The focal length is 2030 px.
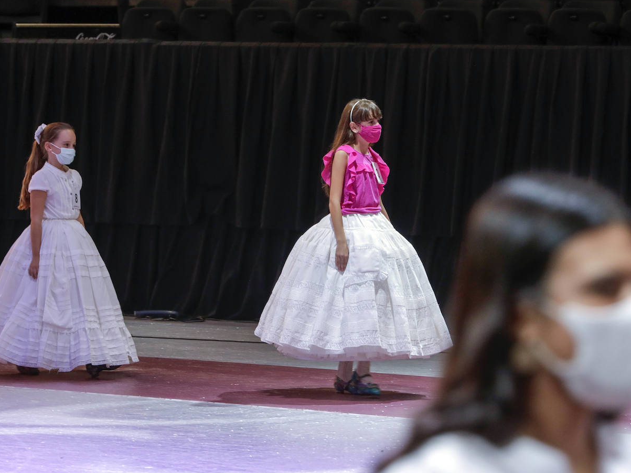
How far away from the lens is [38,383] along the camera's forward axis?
1064cm

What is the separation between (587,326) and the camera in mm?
1331

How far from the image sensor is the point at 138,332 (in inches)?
619

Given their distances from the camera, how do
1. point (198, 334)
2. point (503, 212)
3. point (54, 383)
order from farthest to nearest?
point (198, 334)
point (54, 383)
point (503, 212)

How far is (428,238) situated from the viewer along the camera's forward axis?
16.6 m

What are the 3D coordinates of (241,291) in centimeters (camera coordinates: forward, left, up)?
(1775, 65, -48)

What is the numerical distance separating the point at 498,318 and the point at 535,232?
0.06 m

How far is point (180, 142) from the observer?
17.8 m

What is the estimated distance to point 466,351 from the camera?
56.0 inches

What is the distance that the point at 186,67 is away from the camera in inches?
695

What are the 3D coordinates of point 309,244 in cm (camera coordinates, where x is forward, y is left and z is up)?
(1035, 3, -4)

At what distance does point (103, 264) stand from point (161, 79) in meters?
6.39

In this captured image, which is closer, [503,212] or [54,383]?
[503,212]

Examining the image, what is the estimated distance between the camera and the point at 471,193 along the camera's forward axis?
16.3 metres

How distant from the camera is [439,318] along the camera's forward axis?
34.1 feet

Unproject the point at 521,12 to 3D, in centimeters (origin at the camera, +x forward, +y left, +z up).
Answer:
(1623, -165, 179)

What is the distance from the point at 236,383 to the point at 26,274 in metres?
1.30

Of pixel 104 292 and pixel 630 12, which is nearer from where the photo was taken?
pixel 104 292

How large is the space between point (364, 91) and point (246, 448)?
9.41 m

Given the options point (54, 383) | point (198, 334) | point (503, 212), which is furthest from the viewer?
point (198, 334)

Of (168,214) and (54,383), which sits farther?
(168,214)

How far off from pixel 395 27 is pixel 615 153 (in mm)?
2329

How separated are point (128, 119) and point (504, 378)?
16.8 m
